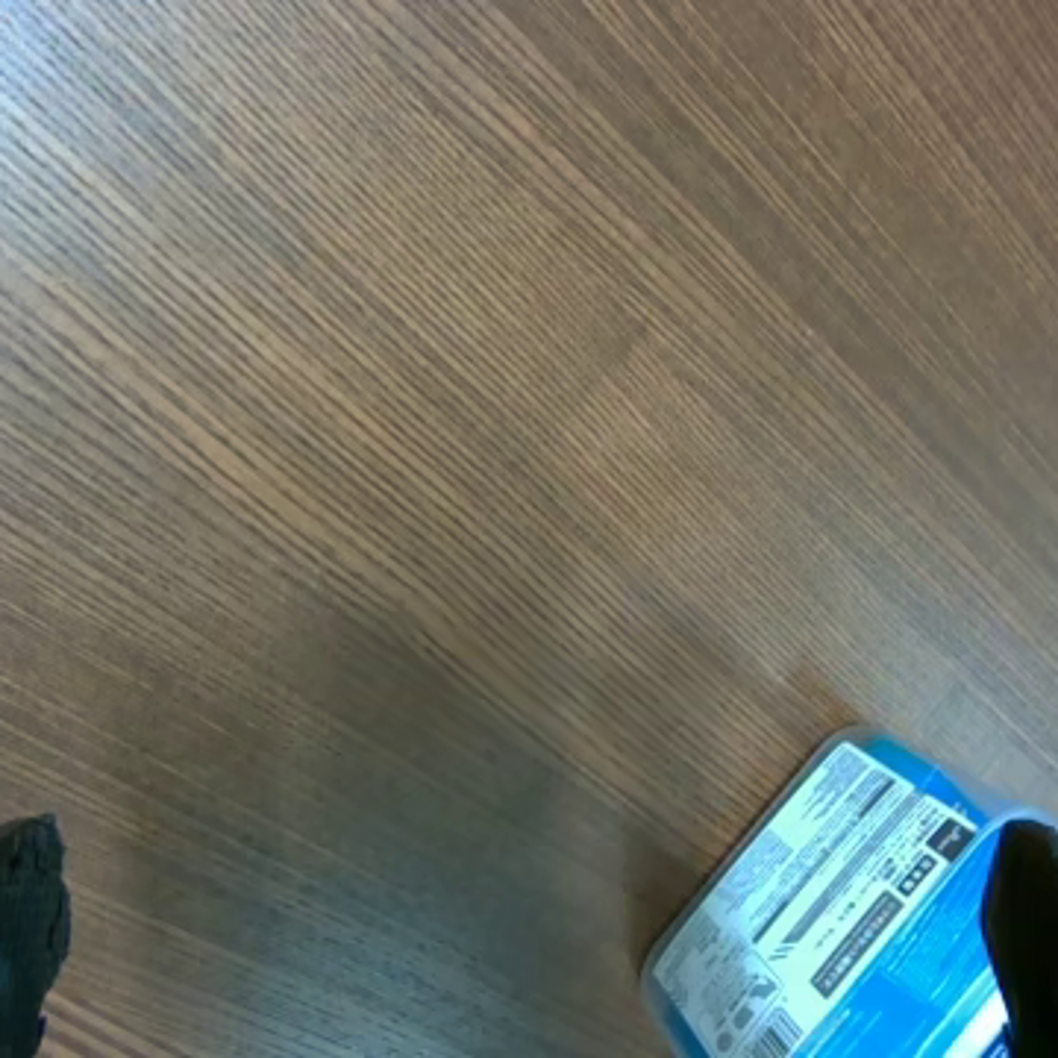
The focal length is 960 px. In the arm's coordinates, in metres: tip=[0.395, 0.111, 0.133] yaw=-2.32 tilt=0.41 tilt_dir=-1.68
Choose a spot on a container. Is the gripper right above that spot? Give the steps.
Container: pixel (818, 956)
Going straight down, the gripper lands at: (325, 547)
Gap right in the picture ≈ 0.125 m
Gap up in the picture ≈ -0.117 m
Picture right, in the arm's axes = (cos(yaw), sin(yaw)) = (cos(-2.32), sin(-2.32)) = (-0.681, -0.732)
Picture up, in the arm's axes = (-sin(yaw), cos(yaw)) = (0.732, -0.681)
Move = gap right · picture right + gap up · picture up = 0.125 · (-0.681, -0.732) + (-0.117) · (0.732, -0.681) = (-0.171, -0.012) m
Goal = tip + move = (0.395, 0.111) + (-0.171, -0.012) = (0.224, 0.099) m
Length of the move = √((-0.171)² + (-0.012)²) = 0.171 m
Lined up (within 0.02 m)? 0.171 ≥ 0.02, so no
